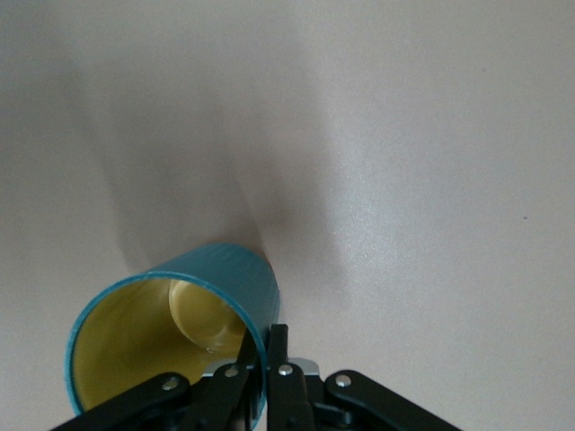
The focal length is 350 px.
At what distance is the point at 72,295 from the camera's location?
23.2cm

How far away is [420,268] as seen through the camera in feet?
0.732

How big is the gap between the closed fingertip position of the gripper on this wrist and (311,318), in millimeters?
71

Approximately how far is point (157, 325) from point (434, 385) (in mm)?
185

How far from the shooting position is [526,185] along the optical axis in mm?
214

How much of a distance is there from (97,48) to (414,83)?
194 mm

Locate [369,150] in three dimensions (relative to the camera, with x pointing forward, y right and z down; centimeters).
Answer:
(21.4, 4.9, -4.1)

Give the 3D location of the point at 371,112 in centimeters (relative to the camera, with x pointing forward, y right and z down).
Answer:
(21.1, 5.0, -6.3)

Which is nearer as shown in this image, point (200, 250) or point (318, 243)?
point (200, 250)

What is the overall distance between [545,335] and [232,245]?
0.214 metres

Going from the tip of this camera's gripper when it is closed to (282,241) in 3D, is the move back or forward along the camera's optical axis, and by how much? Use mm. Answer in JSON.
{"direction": "forward", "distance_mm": 59}

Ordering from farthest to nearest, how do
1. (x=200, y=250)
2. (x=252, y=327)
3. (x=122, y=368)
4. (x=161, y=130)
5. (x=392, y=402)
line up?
(x=161, y=130) > (x=200, y=250) > (x=122, y=368) > (x=252, y=327) > (x=392, y=402)

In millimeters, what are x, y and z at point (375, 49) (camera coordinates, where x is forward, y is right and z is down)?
(206, 51, -100)

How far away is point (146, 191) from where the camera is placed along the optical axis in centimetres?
22.1

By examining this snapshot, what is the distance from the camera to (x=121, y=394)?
0.105m

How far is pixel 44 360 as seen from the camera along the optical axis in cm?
24.0

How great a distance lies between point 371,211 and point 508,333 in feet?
0.406

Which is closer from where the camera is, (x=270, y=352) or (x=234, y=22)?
(x=270, y=352)

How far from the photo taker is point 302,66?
8.20 inches

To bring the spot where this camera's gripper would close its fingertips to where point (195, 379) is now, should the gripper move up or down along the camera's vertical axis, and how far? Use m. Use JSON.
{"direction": "down", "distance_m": 0.027}

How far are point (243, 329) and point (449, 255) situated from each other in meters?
0.138

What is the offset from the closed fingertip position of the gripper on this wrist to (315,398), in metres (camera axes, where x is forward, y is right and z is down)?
(-0.054, 0.019, -0.002)

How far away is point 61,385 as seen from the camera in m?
0.242

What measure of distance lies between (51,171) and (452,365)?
29.2cm

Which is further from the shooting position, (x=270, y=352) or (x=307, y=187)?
(x=307, y=187)

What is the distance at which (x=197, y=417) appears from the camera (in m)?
0.088

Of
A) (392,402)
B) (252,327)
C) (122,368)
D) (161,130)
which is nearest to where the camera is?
(392,402)
